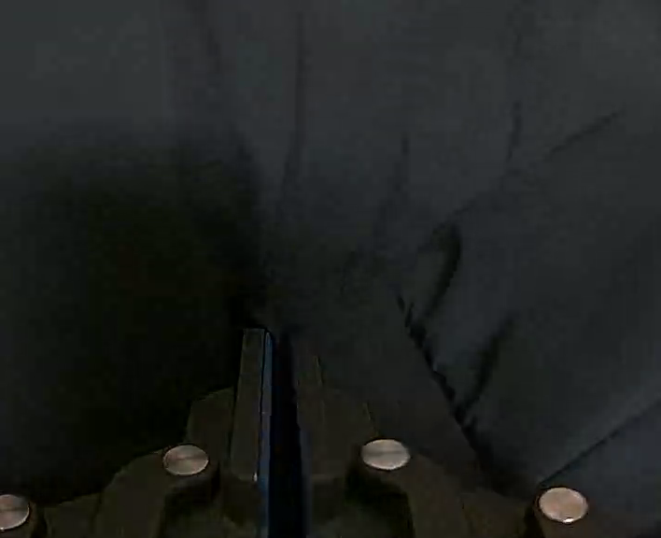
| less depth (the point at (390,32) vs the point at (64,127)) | the point at (64,127) |
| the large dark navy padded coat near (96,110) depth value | 0.11 meters |
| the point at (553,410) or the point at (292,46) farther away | the point at (292,46) |
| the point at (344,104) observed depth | 0.13 meters |
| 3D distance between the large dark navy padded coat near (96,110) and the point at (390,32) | 0.08 meters |
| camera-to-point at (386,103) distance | 0.13 meters |
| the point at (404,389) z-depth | 0.11 meters |
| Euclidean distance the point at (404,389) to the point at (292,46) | 0.08 meters |
